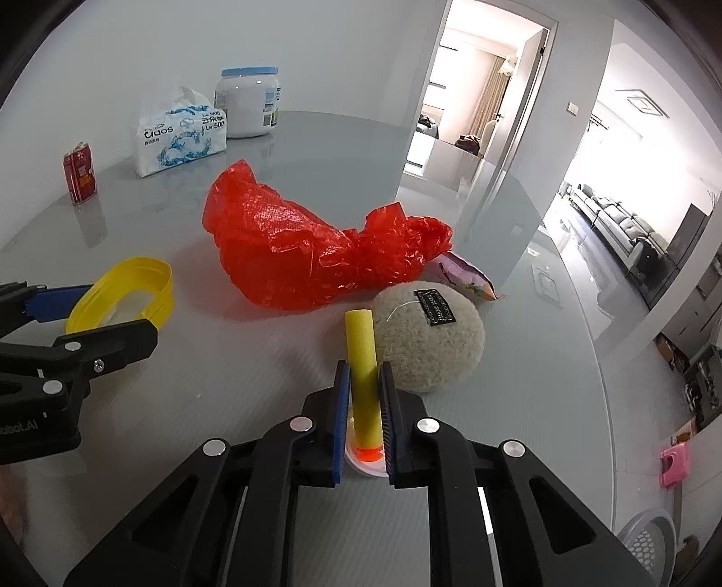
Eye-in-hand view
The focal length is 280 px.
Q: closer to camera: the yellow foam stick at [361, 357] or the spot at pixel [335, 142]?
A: The yellow foam stick at [361, 357]
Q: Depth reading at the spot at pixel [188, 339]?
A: Around 147 millimetres
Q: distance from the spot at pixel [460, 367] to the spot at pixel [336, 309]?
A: Around 91 millimetres
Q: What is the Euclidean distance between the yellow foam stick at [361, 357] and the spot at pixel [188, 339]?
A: Around 112 millimetres
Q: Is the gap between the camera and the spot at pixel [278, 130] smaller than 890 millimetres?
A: Yes
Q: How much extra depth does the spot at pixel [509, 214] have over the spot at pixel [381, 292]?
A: Around 258 millimetres
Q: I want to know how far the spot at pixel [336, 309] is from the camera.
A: Around 189 millimetres
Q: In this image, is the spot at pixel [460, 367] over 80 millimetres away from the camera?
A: Yes
